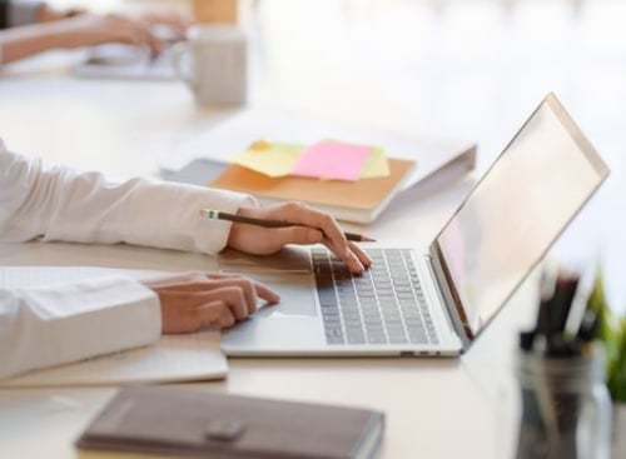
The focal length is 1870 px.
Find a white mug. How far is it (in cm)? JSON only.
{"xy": [214, 64], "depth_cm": 230.8}
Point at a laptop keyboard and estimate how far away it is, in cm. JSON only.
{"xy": [372, 300], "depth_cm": 164.6}
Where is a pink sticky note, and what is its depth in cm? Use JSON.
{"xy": [332, 160], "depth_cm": 198.3}
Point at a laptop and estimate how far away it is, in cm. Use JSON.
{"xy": [443, 270], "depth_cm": 170.9}
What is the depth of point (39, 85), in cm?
241.1
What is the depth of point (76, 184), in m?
1.828
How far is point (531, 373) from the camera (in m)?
1.307
